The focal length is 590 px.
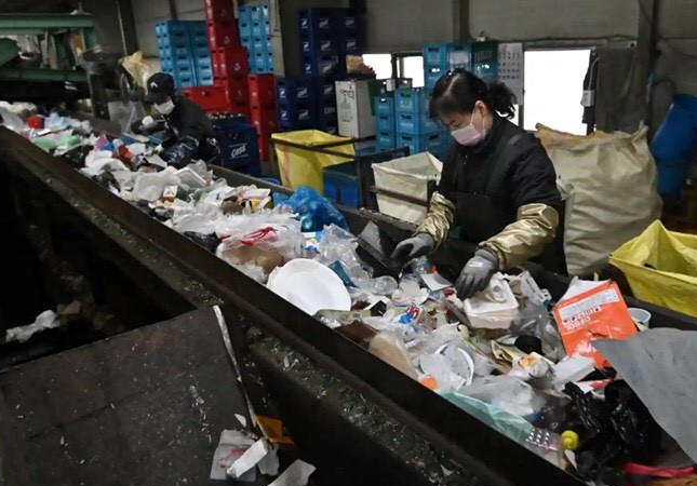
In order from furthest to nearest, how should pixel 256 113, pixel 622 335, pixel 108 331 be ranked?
pixel 256 113 → pixel 108 331 → pixel 622 335

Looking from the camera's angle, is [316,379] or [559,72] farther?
[559,72]

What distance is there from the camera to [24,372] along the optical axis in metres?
1.28

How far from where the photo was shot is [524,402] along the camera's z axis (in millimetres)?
1245

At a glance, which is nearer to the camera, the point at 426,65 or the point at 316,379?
the point at 316,379

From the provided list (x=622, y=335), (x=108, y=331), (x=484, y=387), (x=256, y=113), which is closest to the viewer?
(x=484, y=387)

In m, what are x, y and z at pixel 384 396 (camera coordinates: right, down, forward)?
(0.08, 0.33, 1.25)

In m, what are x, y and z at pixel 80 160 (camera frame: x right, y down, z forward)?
(-1.73, -0.53, 3.78)

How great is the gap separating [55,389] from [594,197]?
3207mm

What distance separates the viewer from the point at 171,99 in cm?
437

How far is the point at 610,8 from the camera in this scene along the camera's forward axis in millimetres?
4924

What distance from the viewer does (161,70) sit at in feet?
33.1

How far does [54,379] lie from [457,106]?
5.02 feet

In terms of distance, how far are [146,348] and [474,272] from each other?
91 centimetres

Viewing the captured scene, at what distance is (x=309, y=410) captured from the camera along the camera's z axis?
1.35 metres

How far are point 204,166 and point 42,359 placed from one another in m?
2.35

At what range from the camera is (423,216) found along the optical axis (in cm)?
359

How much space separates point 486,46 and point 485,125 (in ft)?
12.8

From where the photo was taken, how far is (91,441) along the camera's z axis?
49.4 inches

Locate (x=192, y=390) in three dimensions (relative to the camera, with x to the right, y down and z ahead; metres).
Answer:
(-0.37, 0.35, 1.41)

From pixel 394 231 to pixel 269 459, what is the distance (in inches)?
47.8

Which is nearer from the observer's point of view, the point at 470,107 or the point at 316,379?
the point at 316,379

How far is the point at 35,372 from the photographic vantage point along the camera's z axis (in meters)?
1.30
